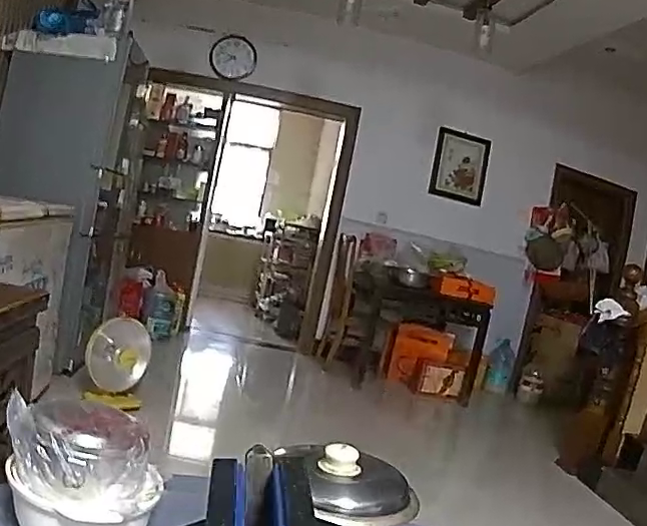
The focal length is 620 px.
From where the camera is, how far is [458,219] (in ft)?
16.668

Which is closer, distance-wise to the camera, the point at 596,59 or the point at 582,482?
the point at 582,482

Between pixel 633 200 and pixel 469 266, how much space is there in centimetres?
185.7

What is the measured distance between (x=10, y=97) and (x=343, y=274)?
2.945 m

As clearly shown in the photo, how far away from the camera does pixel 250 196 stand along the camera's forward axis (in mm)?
5182

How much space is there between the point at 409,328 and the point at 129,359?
2422mm

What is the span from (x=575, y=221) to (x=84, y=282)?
4217 millimetres

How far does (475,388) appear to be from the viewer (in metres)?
4.890

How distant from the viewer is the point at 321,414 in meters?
3.381

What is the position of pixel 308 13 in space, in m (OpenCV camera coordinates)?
(-0.076, -2.051, 4.772)

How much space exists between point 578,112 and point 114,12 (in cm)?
405.7

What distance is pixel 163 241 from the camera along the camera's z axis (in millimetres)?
4815

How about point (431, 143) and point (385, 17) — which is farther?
point (431, 143)

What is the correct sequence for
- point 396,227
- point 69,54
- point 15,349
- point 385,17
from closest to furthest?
point 15,349
point 69,54
point 385,17
point 396,227

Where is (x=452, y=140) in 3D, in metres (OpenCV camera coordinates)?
(1.090, -1.029, 5.035)

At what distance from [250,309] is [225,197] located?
990 millimetres

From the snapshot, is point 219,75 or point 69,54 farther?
point 219,75

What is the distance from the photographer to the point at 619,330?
10.069 ft

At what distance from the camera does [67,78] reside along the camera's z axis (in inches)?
112.16

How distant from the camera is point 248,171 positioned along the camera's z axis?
5156 mm

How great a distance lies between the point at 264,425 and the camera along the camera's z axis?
2.999 metres

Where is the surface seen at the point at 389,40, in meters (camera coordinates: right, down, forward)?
(0.577, -1.851, 4.887)

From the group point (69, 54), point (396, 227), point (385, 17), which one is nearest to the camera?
point (69, 54)
